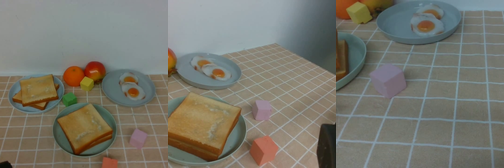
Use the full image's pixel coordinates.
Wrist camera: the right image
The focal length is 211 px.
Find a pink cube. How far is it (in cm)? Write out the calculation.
Pixel: (388, 80)
Endpoints: (380, 66), (398, 93)
Size in pixels = sqrt((398 - 380)^2 + (93 - 66)^2) = 32 px
Actual size: about 4.8 cm
Distance = focal length * actual size / size in pixels = 211 * 4.8 / 32 = 31.6 cm
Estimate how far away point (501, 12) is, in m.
0.53
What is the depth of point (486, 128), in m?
0.28
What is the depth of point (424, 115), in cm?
29.5
